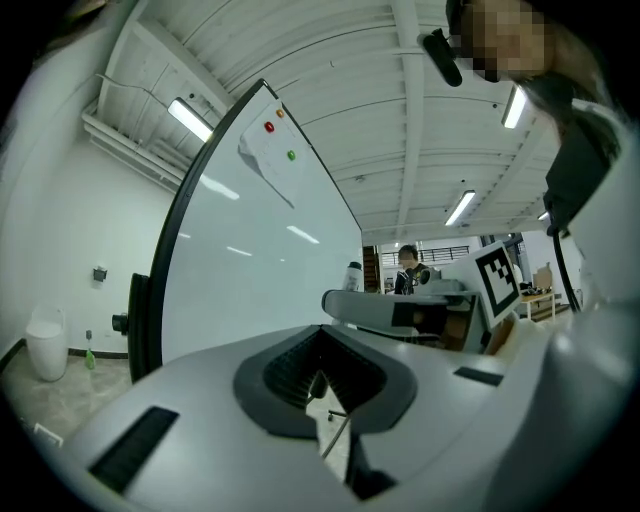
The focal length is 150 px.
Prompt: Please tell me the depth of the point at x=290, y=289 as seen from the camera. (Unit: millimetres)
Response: I'd say 336 millimetres.

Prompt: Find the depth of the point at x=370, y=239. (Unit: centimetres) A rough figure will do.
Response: Around 348 centimetres.

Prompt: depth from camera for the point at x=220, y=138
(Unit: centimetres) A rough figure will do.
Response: Somewhere near 18 centimetres.

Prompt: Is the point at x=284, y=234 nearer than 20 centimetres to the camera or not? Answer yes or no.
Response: no

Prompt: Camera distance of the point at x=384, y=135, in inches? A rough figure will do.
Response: Roughly 49 inches from the viewpoint.

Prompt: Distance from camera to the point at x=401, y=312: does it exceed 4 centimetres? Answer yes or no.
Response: yes

